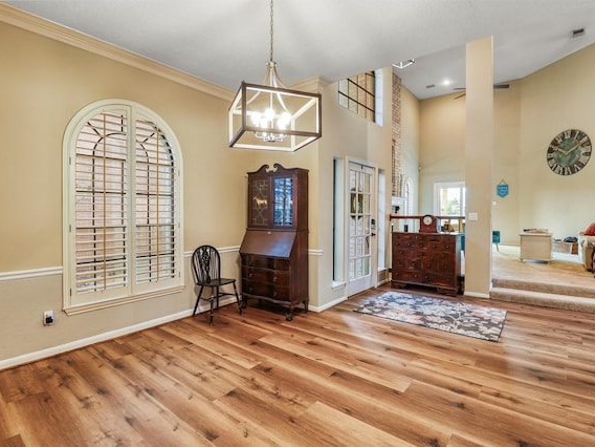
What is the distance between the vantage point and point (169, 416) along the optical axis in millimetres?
2030

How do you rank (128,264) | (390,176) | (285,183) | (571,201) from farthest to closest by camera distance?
(571,201)
(390,176)
(285,183)
(128,264)

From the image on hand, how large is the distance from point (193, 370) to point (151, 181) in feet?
7.20

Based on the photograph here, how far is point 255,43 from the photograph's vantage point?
321cm

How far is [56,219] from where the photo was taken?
2.93m

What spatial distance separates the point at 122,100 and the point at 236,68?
4.47ft

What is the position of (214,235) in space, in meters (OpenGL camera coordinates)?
(-1.18, -0.17, -4.30)

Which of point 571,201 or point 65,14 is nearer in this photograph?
point 65,14

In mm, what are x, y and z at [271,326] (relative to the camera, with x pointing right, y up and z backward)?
(-310, -1240, -3644)

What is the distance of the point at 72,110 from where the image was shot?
9.94 feet

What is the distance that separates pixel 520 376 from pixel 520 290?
9.37ft

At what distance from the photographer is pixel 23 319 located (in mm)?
2762

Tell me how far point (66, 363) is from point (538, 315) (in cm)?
543

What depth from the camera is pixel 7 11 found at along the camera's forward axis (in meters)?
2.62

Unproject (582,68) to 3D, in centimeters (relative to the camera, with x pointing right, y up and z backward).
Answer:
(703, 381, -744)

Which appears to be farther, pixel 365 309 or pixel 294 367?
pixel 365 309

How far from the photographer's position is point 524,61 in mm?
7911

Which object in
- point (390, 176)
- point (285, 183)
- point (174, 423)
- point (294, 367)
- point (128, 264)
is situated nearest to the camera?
point (174, 423)

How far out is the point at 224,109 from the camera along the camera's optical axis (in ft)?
14.4

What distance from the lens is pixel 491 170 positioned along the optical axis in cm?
483

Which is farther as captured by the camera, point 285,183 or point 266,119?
point 285,183

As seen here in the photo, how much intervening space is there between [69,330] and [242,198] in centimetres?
260

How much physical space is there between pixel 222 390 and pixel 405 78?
904cm
